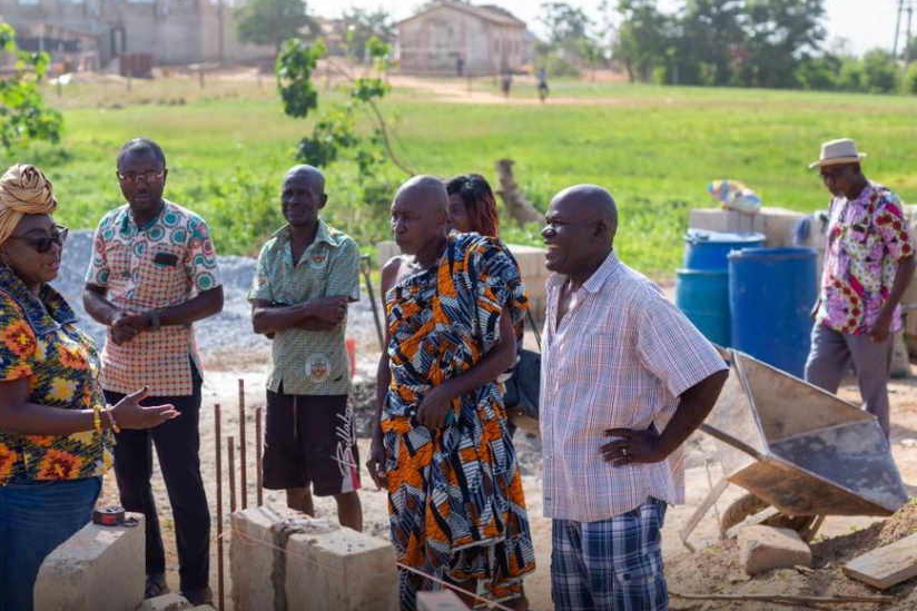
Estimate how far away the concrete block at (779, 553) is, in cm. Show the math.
Edges: (738, 550), (811, 550)
Physical size ≈ 30.1 cm
Apparent size = 811 - 738 = 73 px
Focal length ≈ 1280 px
Depth = focal length × physical size / apparent size = 1280 × 30.1 / 73 = 527.8 cm
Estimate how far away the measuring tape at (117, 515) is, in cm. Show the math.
Edges: (91, 517), (136, 517)
Physical size ≈ 13.0 cm
Apparent size = 136 - 91 = 45 px
Depth = focal length × physical size / apparent size = 1280 × 13.0 / 45 = 369.8 cm
